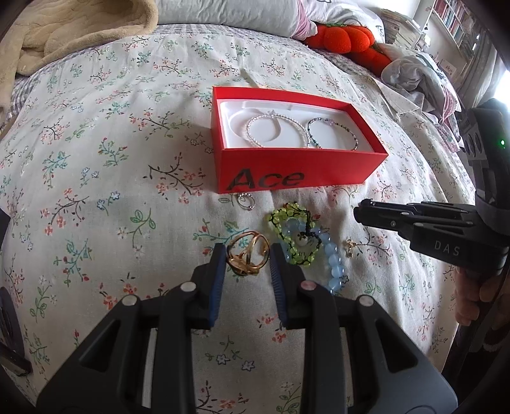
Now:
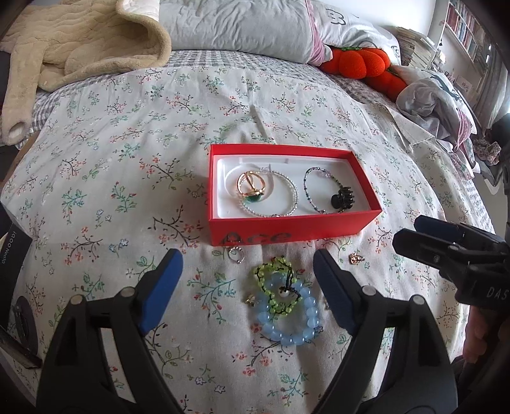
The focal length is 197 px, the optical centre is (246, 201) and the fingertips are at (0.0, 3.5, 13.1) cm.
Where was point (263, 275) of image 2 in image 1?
[279, 221]
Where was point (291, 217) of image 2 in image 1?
[308, 150]
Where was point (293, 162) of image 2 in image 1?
[296, 110]
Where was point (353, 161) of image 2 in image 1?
[353, 113]
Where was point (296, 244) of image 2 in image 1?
[307, 190]
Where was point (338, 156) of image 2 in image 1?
[338, 108]
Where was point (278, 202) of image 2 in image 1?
[288, 143]
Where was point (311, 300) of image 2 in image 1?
[332, 247]
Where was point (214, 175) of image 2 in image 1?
[219, 114]
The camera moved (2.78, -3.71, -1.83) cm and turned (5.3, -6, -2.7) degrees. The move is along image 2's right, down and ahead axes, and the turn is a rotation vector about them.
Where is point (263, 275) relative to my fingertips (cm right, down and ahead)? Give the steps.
In image 1: (279, 221)
Lens distortion: small
With the camera's turn undone = (279, 221) rotated by (-5.3, 6, 2.7) degrees = (300, 242)
Parallax in x = 300 - 263 = 37 px
Pixels from centre = 300 - 246 = 54 px
Depth = (focal length * move right - pixels from centre * move ahead) / parallax = (197 * 2.78 - 54 * (-1.83)) / 37 = (547.66 - (-98.82)) / 37 = 646.48 / 37 = 17.5 cm
Right of the camera ≈ 1.6 cm
Down from the camera ≈ 7.1 cm
Offset = (right, down, depth) - fingertips = (1.6, 7.1, 17.5) - (0.0, 3.5, 13.1) = (1.6, 3.6, 4.4) cm
Between the fingers? no
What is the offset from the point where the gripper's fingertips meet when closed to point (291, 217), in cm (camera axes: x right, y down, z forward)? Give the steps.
In image 1: (308, 150)
Lens distortion: too large to triangulate
Depth ≈ 15.7 cm
Right of the camera ≈ 3.7 cm
Down from the camera ≈ 1.4 cm
Offset = (right, down, depth) - fingertips = (3.7, 1.4, 15.7) - (0.0, 3.5, 13.1) = (3.7, -2.1, 2.6) cm
Between the fingers? no
